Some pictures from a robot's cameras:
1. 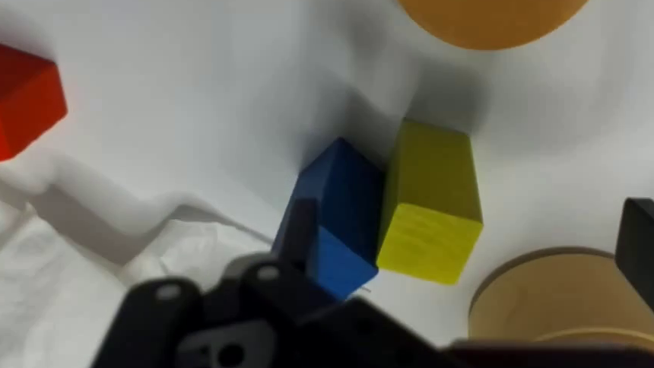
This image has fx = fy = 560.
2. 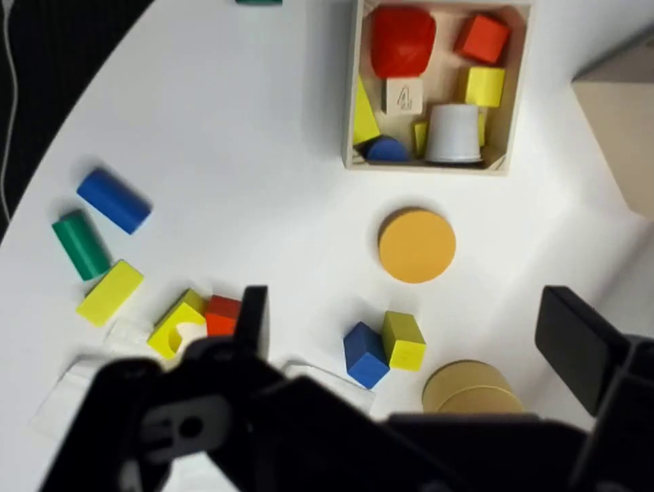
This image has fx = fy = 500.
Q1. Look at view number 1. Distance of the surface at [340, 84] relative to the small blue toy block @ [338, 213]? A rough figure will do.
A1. 2 inches.

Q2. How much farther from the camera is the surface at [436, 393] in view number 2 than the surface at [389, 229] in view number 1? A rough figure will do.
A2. 13 inches.

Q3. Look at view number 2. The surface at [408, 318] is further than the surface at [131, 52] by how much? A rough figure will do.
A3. 4 inches.

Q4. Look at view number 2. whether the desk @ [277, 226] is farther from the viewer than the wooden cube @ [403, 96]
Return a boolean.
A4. True

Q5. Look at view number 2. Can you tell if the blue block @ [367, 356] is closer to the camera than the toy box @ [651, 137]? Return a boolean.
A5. False

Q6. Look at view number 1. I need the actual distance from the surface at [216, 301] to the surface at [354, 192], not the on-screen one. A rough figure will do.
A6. 4 inches.

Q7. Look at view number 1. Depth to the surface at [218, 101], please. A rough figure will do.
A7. 9 inches.

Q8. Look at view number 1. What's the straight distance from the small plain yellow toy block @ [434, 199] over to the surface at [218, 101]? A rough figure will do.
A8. 4 inches.

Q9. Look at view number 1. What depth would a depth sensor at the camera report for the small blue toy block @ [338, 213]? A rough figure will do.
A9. 7 inches.

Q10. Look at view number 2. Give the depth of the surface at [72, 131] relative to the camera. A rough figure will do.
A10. 17 inches.

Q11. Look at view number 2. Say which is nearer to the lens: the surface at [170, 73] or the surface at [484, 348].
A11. The surface at [170, 73].

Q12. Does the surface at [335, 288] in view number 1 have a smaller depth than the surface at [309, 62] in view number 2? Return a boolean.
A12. True

